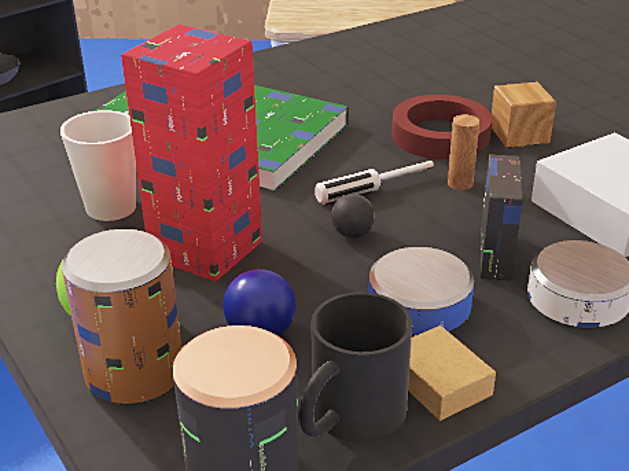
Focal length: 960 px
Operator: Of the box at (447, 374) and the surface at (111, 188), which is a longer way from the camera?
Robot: surface at (111, 188)
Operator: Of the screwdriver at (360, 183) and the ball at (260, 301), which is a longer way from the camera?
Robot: screwdriver
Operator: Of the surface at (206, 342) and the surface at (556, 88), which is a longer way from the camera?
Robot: surface at (556, 88)
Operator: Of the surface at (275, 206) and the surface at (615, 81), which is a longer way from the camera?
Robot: surface at (615, 81)
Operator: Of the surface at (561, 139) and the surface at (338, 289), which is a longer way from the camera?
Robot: surface at (561, 139)
